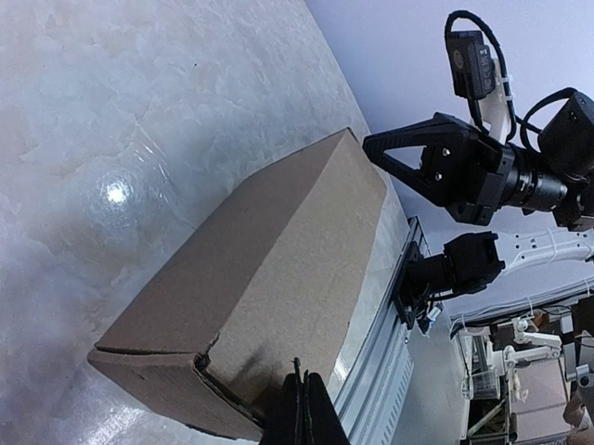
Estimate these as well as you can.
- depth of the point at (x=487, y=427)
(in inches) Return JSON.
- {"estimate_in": 119.2}
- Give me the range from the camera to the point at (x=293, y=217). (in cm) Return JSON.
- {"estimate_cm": 13.2}
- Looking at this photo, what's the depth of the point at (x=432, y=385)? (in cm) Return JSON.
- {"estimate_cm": 49.1}
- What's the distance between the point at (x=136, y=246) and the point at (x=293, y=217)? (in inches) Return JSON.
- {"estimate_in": 3.6}
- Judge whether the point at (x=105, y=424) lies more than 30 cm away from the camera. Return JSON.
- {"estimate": false}
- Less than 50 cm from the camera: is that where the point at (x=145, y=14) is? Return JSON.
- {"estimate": true}
